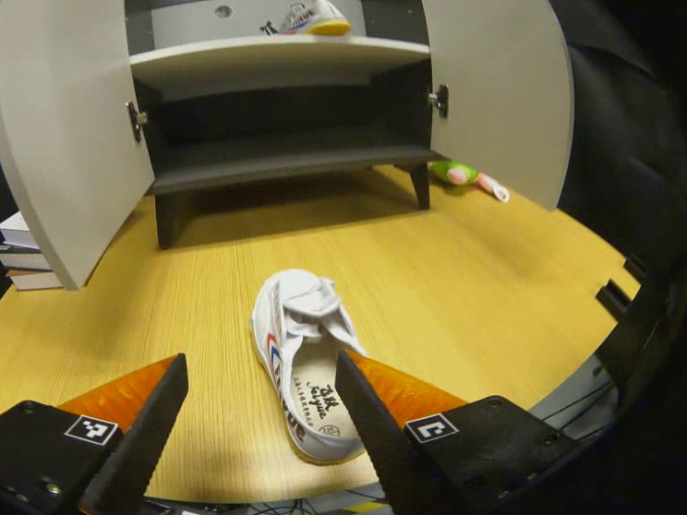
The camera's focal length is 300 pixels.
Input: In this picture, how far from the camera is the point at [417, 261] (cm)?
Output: 41.1cm
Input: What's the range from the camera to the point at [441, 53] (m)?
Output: 0.335m
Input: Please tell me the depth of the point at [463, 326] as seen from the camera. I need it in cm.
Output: 31.6cm
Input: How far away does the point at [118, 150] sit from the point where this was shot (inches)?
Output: 9.2in
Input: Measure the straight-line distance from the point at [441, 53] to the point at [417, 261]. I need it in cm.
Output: 36.3cm
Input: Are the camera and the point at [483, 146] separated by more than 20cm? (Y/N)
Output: Y
